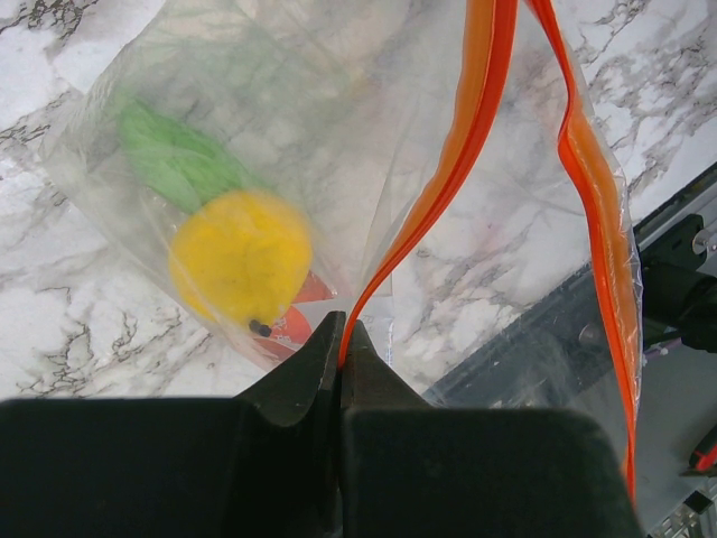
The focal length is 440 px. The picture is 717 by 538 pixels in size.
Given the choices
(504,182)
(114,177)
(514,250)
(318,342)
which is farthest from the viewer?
(514,250)

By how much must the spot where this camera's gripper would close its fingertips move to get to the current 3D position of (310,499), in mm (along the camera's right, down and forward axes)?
(-1, 15, -83)

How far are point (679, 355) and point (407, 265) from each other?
1.457ft

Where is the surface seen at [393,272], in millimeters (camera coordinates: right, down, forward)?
(26, -1, 359)

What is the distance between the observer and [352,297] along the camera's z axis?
13.65 inches

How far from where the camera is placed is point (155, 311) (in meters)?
0.294

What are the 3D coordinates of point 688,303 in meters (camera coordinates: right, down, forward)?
(0.320, 0.028, 0.425)

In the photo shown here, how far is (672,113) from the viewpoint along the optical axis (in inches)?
17.08

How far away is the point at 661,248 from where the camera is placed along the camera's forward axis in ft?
1.582

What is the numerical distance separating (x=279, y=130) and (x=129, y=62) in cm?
9.3

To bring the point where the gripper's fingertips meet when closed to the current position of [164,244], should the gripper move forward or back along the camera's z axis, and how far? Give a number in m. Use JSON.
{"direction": "forward", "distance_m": 0.128}

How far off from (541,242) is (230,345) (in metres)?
0.295

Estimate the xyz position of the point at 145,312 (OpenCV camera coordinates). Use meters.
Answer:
(-0.145, 0.025, 0.291)

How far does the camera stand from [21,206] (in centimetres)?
24.7

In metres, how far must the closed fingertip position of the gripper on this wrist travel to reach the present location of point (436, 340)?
0.264

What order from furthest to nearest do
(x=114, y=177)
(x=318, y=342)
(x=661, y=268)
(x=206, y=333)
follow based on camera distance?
(x=661, y=268) > (x=206, y=333) > (x=114, y=177) > (x=318, y=342)

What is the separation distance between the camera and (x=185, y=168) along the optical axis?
10.61 inches

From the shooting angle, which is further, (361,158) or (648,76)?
(648,76)

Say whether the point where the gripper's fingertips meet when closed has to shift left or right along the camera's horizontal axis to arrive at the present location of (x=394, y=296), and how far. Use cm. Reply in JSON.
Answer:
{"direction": "right", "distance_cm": 3.4}

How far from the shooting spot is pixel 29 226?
0.825ft

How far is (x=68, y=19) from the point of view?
0.231m

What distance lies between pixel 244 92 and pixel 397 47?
112mm

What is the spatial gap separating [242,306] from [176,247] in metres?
0.055

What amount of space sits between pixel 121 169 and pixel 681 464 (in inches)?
32.70

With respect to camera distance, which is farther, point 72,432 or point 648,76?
point 648,76

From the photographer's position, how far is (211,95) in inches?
10.57
